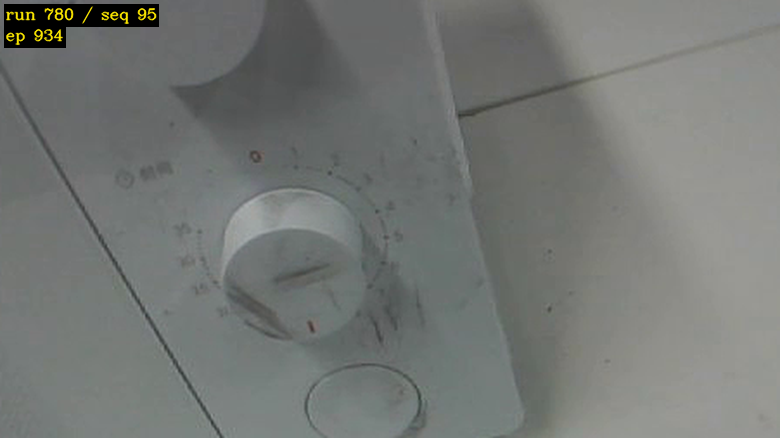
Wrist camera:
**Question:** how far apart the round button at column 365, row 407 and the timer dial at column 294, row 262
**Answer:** 7 cm

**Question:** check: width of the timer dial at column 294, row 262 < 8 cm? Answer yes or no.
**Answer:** yes

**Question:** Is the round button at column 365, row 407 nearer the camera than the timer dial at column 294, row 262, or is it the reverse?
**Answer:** the timer dial

